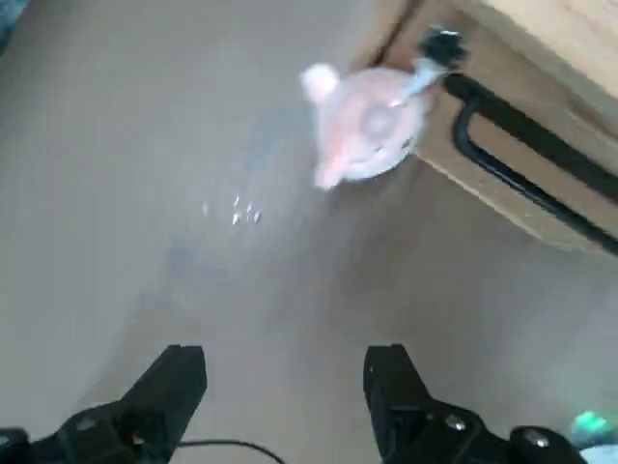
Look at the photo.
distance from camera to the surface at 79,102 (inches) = 18.3
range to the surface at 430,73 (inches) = 8.0
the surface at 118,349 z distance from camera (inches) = 20.1
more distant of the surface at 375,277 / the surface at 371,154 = surface at 375,277
